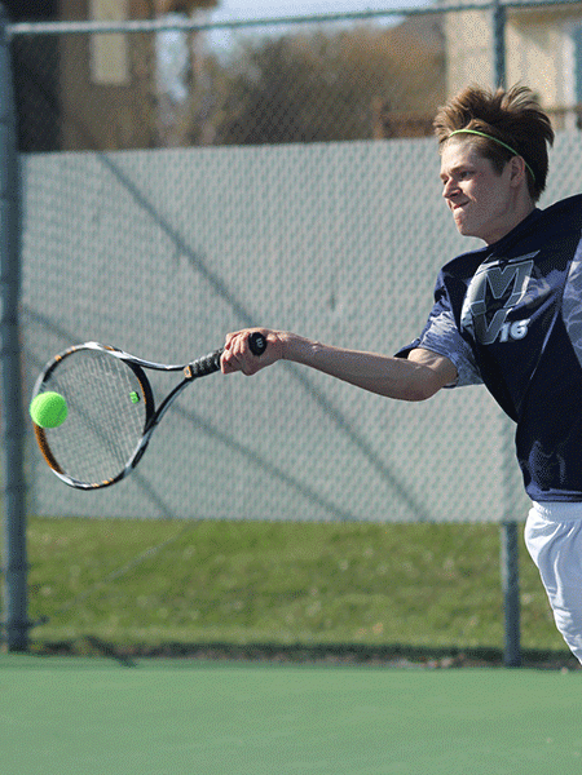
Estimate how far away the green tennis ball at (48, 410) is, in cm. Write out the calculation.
Edges: (29, 410), (67, 410)
Real size: about 11.4 cm
Size in pixels = 67 - 29 = 38 px
Focal length: about 2690 px
Depth = focal length * real size / size in pixels = 2690 * 11.4 / 38 = 807.0 cm
